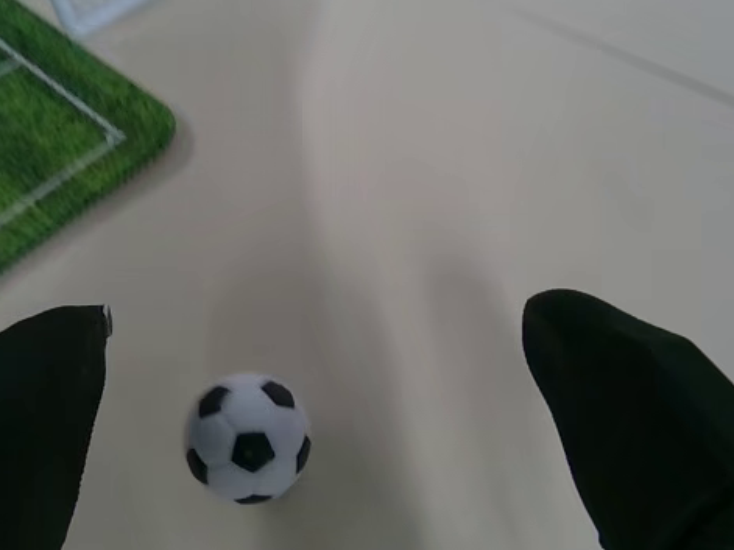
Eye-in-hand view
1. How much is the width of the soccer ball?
about 0.9 in
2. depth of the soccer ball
about 4.3 in
